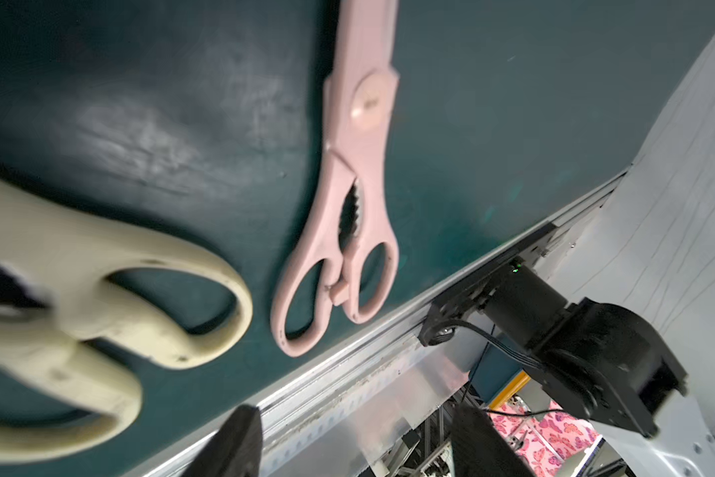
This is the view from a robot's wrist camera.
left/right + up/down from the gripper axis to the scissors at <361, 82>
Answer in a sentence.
The sideways and vertical offset from the gripper's axis to the scissors at <361, 82> is 0.1 cm to the right and 8.2 cm up.
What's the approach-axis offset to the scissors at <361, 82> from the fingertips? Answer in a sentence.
The forward offset of the scissors at <361, 82> from the gripper's fingertips along the tool axis is 4.3 cm.
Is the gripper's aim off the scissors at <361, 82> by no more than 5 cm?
no
